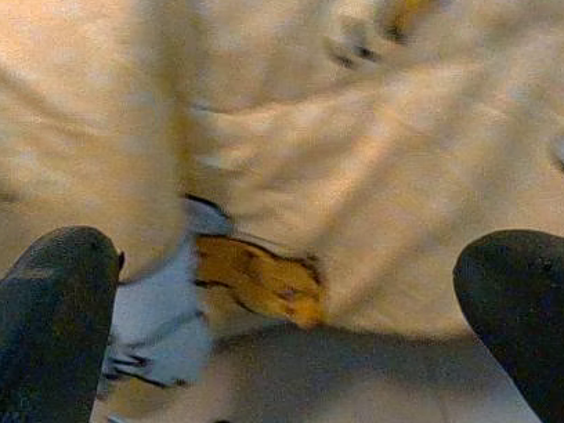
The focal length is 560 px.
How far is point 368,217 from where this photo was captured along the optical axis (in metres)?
0.398

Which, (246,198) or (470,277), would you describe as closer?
(470,277)

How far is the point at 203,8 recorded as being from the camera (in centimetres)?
28.9

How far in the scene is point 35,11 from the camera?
29.9 cm

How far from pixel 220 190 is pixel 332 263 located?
10.4cm

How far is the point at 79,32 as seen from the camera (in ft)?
0.973

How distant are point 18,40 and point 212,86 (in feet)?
0.361

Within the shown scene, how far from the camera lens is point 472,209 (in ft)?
1.317

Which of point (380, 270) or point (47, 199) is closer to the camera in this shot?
point (47, 199)

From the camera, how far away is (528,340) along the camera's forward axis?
0.087 m

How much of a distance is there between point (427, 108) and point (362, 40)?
0.063 meters

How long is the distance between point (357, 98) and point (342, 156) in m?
0.049

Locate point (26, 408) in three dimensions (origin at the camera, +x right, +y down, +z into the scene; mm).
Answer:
(-29, 22, 63)

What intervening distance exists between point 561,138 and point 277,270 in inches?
8.63

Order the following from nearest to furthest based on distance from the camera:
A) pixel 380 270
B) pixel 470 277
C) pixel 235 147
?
1. pixel 470 277
2. pixel 235 147
3. pixel 380 270

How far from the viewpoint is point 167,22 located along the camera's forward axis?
0.942ft

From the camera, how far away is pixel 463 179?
39.0 centimetres

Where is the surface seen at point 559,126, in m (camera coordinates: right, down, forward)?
(0.179, -0.055, 0.368)

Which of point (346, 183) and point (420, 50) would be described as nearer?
point (420, 50)

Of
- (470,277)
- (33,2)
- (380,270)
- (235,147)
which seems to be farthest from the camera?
(380,270)

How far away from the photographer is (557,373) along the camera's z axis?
0.265 feet

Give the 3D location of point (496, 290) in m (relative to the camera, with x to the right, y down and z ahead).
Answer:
(0.035, 0.013, 0.094)

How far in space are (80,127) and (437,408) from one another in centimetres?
57.8
